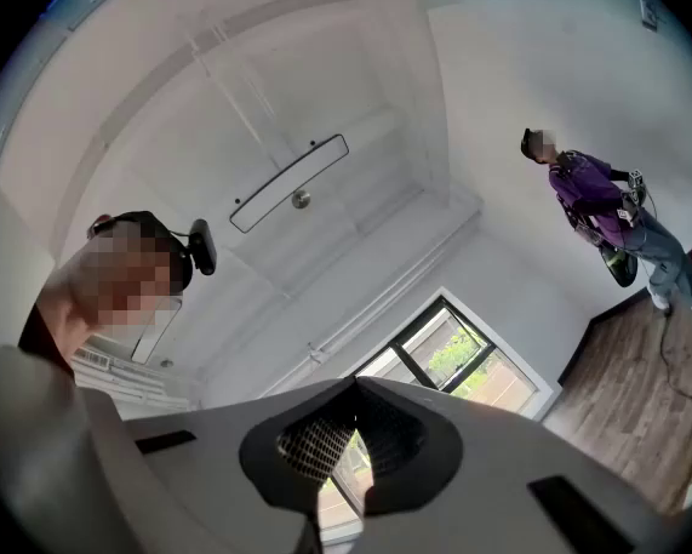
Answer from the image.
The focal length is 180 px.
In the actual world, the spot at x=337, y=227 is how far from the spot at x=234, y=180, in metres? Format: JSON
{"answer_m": 1.443}
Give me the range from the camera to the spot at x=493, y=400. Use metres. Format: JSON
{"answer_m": 1.483}
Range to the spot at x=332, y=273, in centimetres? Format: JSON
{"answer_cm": 264.4}
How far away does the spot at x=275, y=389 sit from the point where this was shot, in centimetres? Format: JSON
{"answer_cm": 181.2}
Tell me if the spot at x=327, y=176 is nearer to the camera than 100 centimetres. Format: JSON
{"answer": false}
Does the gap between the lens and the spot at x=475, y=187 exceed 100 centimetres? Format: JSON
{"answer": true}
